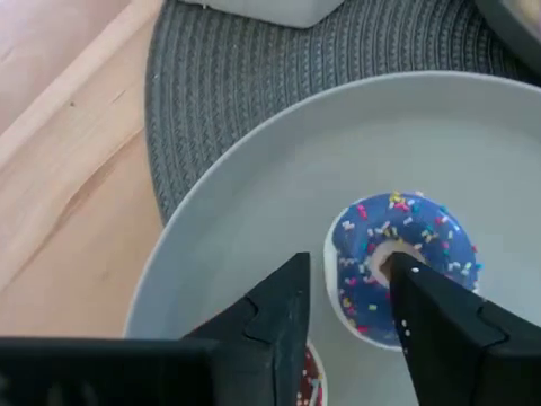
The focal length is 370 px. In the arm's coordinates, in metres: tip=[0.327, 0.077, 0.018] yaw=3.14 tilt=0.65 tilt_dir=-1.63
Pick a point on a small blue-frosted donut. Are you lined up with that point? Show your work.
Small blue-frosted donut: pixel (361, 239)
Going straight down, the gripper lands at: (341, 270)
Offset right in the image ≈ 0.006 m
Offset up in the image ≈ 0.009 m
Image right, in the arm's axes = (cos(yaw), sin(yaw)) = (cos(3.14), sin(3.14)) = (-1.000, 0.002)
Image up, in the arm's axes = (-sin(yaw), cos(yaw)) = (-0.002, -1.000)
Move = offset right × image right + offset up × image up = 0.006 × (-1.000, 0.002) + 0.009 × (-0.002, -1.000) = (-0.006, -0.009) m
Target = tip + move = (0.327, 0.077) + (-0.006, -0.009) = (0.321, 0.068) m
Length of the move = √((-0.006)² + (-0.009)²) = 0.011 m
Lined up (within 0.02 m)? 0.011 < 0.02, so yes
